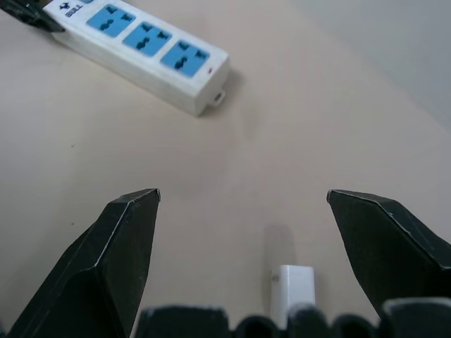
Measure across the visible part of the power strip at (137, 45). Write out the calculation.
Physical size ≈ 6.1 cm
Opposite edges: (122, 74), (153, 16)
Size in the image = √((153 - 122)² + (74 - 16)²) = 66 px
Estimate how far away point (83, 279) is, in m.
0.057
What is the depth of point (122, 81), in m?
0.260
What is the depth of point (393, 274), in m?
0.068
